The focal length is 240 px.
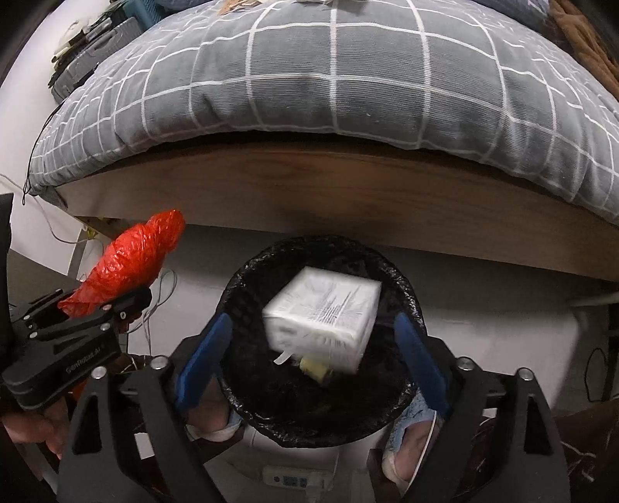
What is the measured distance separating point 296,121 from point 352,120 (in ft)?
0.110

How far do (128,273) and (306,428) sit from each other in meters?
0.269

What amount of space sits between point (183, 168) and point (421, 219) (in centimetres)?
26.0

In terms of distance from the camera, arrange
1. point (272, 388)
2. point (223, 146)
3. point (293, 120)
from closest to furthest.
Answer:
1. point (293, 120)
2. point (223, 146)
3. point (272, 388)

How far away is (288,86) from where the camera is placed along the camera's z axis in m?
0.107

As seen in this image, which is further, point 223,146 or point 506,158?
point 223,146

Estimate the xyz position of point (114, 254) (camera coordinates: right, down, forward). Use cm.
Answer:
(-14.9, 0.2, 13.0)

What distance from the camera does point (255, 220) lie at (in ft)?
1.029

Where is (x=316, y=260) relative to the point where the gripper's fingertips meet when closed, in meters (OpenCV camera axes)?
(0.000, -0.025, 0.204)

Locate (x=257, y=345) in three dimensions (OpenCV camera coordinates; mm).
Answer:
(-100, 160, 379)

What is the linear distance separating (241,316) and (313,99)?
12.34 inches

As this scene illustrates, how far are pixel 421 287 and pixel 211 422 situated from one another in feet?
1.829

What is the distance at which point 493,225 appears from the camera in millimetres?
205

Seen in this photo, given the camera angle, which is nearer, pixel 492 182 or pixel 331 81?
pixel 331 81

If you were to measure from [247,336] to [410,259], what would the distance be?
1.366ft

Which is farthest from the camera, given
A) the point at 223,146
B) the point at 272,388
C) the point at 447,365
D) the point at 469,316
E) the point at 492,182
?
the point at 469,316

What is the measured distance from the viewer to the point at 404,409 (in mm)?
229

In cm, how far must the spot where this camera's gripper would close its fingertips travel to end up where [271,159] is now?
13.4

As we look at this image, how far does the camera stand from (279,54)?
9.8cm

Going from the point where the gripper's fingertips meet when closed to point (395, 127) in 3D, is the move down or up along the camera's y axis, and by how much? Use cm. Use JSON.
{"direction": "up", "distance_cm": 10.4}

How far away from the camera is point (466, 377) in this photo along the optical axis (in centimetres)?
6.1

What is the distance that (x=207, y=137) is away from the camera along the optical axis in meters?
0.187

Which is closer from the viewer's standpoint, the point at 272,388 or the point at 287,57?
the point at 287,57

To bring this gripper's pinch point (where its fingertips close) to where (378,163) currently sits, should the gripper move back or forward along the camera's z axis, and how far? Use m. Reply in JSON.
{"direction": "forward", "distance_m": 0.040}

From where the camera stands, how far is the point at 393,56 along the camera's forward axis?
0.086 m

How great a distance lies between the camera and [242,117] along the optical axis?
0.128 meters

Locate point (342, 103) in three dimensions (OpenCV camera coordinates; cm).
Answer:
(1.5, -7.9, 10.8)
